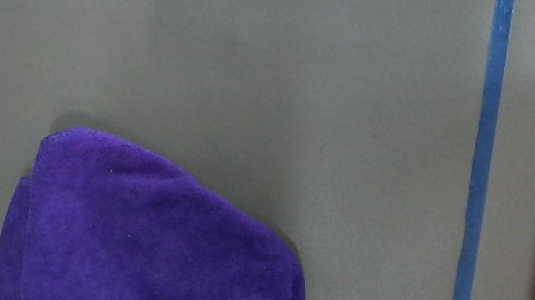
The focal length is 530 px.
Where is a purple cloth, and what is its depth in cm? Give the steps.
Position in the image: (125, 259)
Edge pixels: (0, 241), (282, 241)
Size in the image = 282 - 0 = 282 px
Physical size ~ 18.7 cm
Distance from the camera = focal length * physical size / size in the image = 530 * 18.7 / 282 = 35.1 cm
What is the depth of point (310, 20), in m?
0.335
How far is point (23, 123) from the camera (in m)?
0.366
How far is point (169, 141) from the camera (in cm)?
35.0
